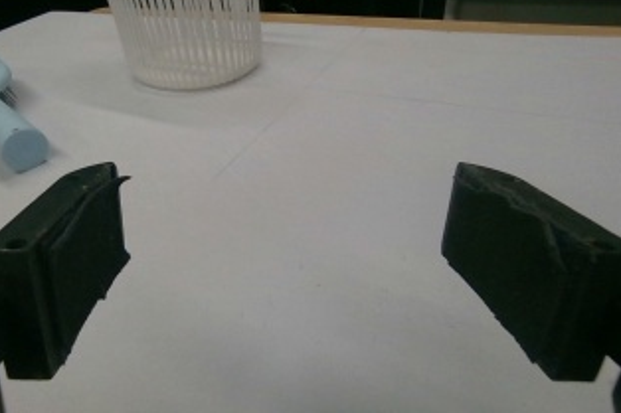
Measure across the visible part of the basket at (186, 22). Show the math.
Physical size ≈ 11.6 cm
Edges: (116, 18), (258, 9)
Apparent size = √((258 - 116)² + (18 - 9)²) = 142 px
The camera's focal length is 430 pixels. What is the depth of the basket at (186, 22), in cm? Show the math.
Depth = focal length · physical size / apparent size = 430 · 11.6 / 142 = 35.1 cm
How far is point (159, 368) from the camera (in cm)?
15.9
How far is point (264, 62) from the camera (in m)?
0.40
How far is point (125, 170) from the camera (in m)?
0.27
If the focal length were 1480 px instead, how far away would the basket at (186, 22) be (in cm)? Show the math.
Depth = focal length · physical size / apparent size = 1480 · 11.6 / 142 = 120.9 cm
